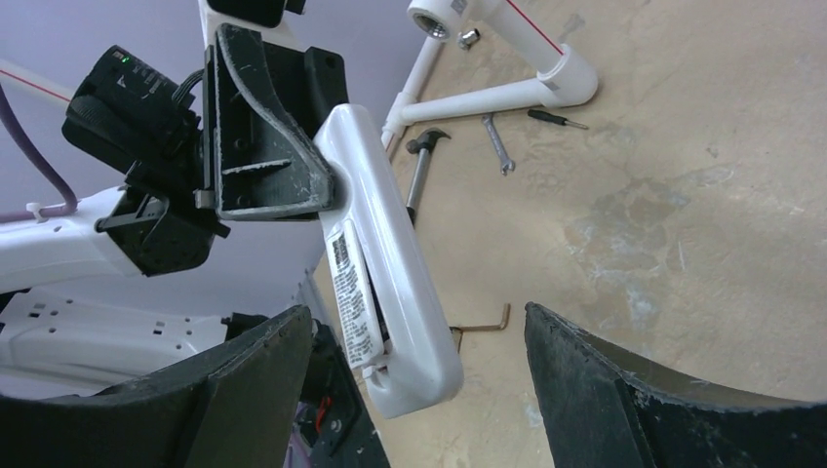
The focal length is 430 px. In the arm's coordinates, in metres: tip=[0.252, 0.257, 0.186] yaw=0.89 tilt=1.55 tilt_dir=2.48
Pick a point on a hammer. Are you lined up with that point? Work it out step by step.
Hammer: pixel (420, 145)
Spot straight below the gripper: (425, 318)
Gap right in the image: about -0.167 m
Gap up in the image: about 0.392 m
Image right, in the arm's axes = (cos(yaw), sin(yaw)) = (cos(0.89), sin(0.89)) = (0.629, 0.777)
Image up, in the arm's axes = (-sin(yaw), cos(yaw)) = (-0.777, 0.629)
Move = gap right * image right + gap up * image up = -0.167 * (0.629, 0.777) + 0.392 * (-0.777, 0.629) = (-0.410, 0.117) m
Target = tip + move = (0.252, 0.257) + (-0.410, 0.117) = (-0.158, 0.374) m
Length of the move = sqrt((-0.410)^2 + 0.117^2) = 0.426 m
Lined up (within 0.02 m)? 0.426 >= 0.02, so no
